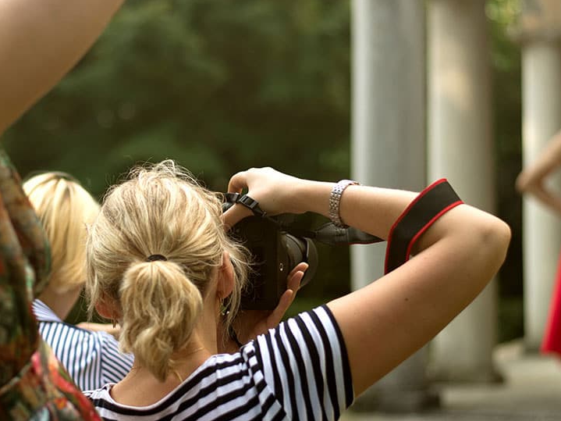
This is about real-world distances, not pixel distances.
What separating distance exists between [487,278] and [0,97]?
679 millimetres

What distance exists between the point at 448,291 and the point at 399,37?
4240 mm

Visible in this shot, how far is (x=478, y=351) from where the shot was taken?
6702 mm

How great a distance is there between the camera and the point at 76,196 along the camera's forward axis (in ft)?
7.84

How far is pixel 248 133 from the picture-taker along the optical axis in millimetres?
15048

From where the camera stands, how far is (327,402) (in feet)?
4.29

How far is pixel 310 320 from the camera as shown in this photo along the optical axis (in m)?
1.33

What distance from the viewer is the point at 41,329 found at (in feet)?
7.27

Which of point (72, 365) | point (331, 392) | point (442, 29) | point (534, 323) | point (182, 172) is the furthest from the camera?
point (534, 323)

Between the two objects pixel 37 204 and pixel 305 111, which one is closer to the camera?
pixel 37 204

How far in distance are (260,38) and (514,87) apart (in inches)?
173

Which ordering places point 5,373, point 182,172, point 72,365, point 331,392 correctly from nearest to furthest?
point 5,373, point 331,392, point 182,172, point 72,365

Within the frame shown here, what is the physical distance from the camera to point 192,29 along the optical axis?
14.5m

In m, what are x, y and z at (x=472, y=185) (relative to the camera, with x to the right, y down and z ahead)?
(1.26, -0.16, 6.90)

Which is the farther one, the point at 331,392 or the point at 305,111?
the point at 305,111

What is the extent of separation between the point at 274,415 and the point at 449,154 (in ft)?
18.9

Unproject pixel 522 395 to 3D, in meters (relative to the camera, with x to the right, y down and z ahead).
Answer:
(1.45, 1.11, 6.32)

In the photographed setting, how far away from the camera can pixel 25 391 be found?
3.44ft

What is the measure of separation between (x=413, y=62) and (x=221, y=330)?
4036 mm

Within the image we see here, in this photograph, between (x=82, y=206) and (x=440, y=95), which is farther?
(x=440, y=95)

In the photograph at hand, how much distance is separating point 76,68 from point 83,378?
12.4 meters

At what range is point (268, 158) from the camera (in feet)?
50.7

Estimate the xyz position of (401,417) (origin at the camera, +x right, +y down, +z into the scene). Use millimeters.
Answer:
(623, 1066, 5432)
